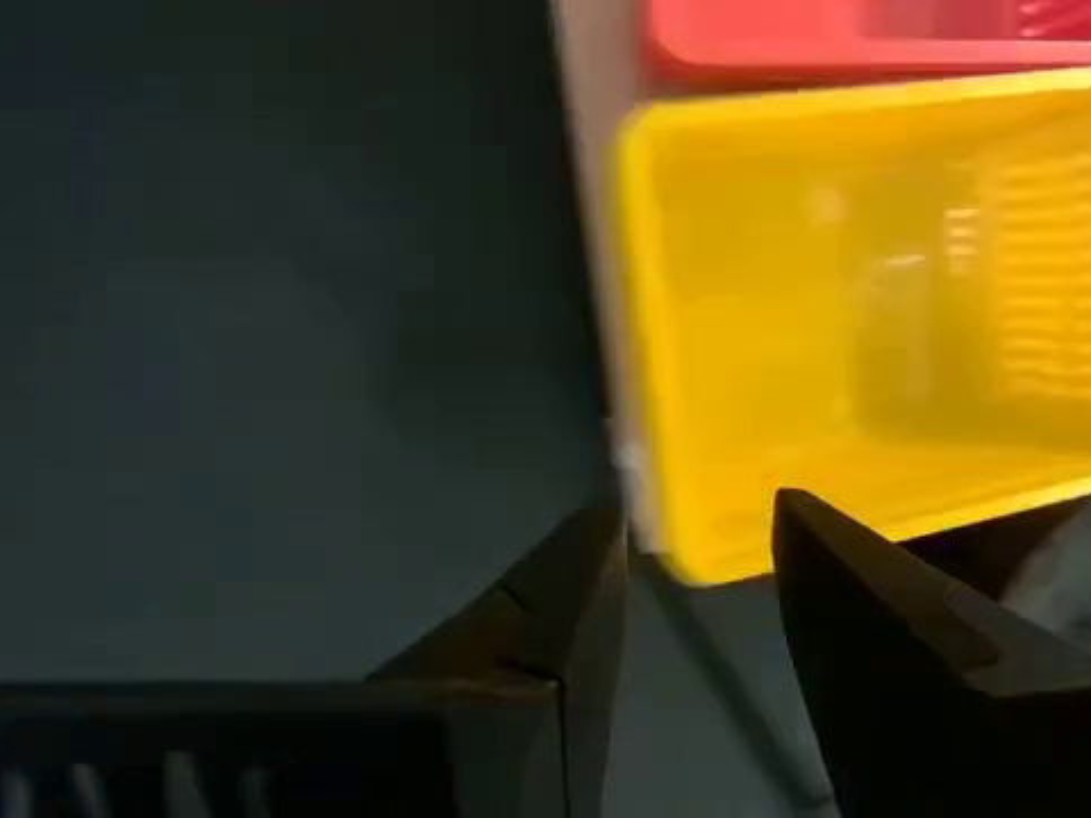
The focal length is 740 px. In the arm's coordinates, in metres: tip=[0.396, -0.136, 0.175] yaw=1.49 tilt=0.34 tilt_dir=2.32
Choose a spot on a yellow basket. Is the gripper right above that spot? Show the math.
Yellow basket: at (903, 298)
Going straight down, the gripper lands at: (566, 406)
Gap right in the picture ≈ 0.137 m
Gap up in the picture ≈ 0.042 m
Picture right, in the arm's axes = (cos(yaw), sin(yaw)) = (cos(1.49), sin(1.49)) = (0.081, 0.997)
Picture up, in the arm's axes = (-sin(yaw), cos(yaw)) = (-0.997, 0.081)
Move = gap right · picture right + gap up · picture up = 0.137 · (0.081, 0.997) + 0.042 · (-0.997, 0.081) = (-0.031, 0.140) m
New position = tip + move = (0.396, -0.136) + (-0.031, 0.140) = (0.365, 0.004) m
Length of the move = √((-0.031)² + 0.140²) = 0.143 m
Lined up (within 0.02 m)? 0.143 ≥ 0.02, so no
